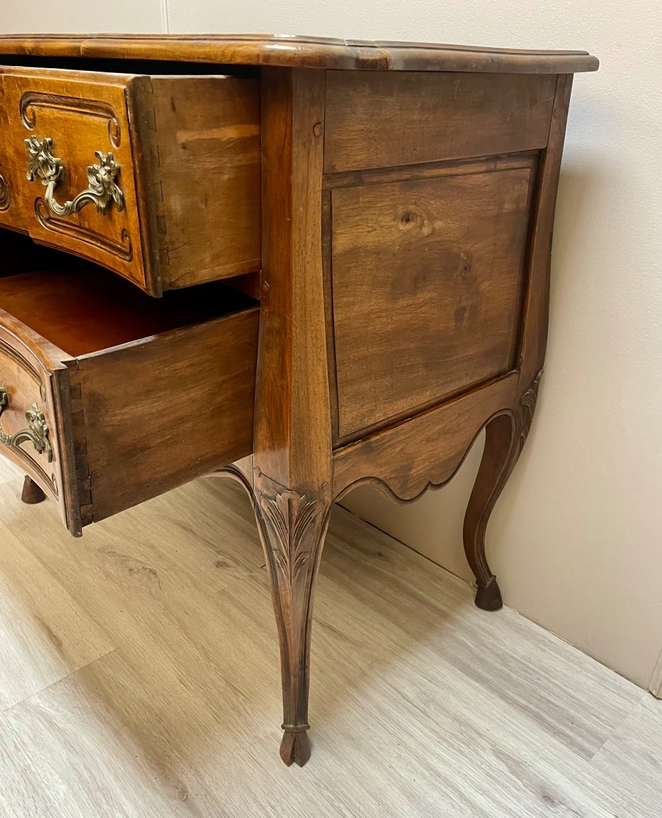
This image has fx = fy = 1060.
please estimate depth for the ornate brass hardware @ [58, 172]
Round it. Tell me briefly. It's roughly 146 centimetres from the lens.
What size is the carved c-scroll motif @ [528, 407] along its longest edge? Round it. Tell me briefly. 15 centimetres end to end.
Need the farther of the carved c-scroll motif @ [528, 407] and the drawer side panel @ [164, 410] from the camera. Tell me briefly. It's the carved c-scroll motif.
Depth estimate for the recessed wood panel @ [426, 286], please. Round it. Tell me briefly. Approximately 161 centimetres.
